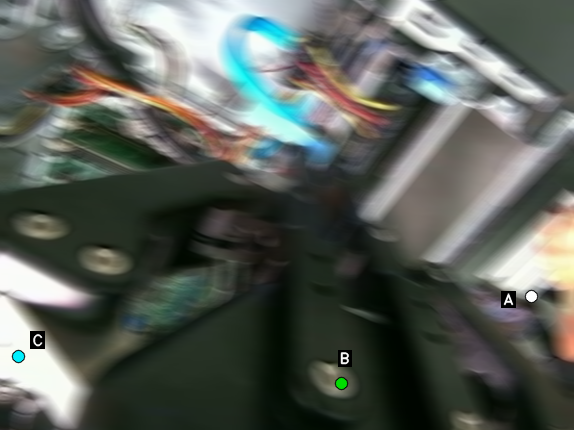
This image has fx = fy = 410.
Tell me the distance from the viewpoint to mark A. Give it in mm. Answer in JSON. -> {"result_mm": 482}
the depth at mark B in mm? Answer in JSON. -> {"result_mm": 65}
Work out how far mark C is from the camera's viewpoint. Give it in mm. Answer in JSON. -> {"result_mm": 71}
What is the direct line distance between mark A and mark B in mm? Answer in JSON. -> {"result_mm": 507}
